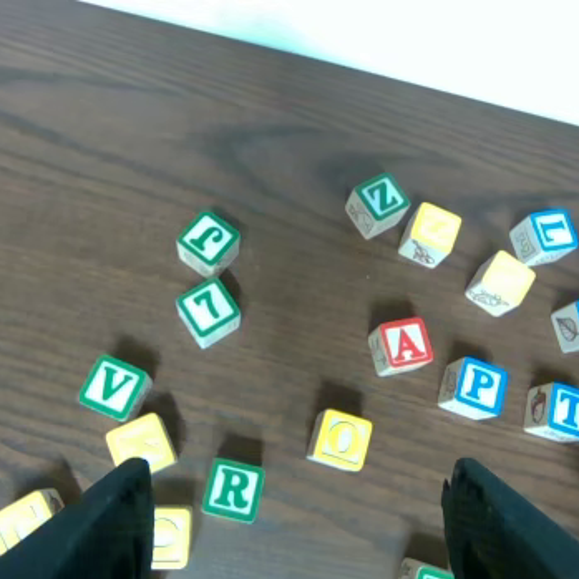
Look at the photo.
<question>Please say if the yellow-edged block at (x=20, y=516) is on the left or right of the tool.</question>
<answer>left</answer>
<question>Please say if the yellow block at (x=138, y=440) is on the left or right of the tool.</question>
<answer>left</answer>
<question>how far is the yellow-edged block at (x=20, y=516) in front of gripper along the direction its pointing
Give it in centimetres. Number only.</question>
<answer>13.1</answer>
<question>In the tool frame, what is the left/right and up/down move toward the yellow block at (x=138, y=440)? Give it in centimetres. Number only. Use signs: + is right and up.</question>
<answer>[-8.8, -13.1]</answer>
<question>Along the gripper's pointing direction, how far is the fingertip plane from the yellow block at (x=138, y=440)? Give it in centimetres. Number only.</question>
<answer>16.4</answer>
